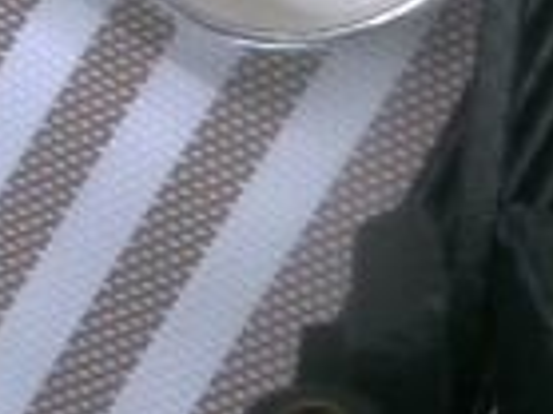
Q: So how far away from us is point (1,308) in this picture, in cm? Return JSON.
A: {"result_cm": 14.3}
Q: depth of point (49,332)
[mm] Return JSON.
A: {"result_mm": 141}
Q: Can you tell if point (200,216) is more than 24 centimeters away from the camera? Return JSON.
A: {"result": false}
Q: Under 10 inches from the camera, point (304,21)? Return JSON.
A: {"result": true}
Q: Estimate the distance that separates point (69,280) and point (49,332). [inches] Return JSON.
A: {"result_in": 0.3}
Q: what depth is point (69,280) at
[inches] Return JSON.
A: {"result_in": 5.5}
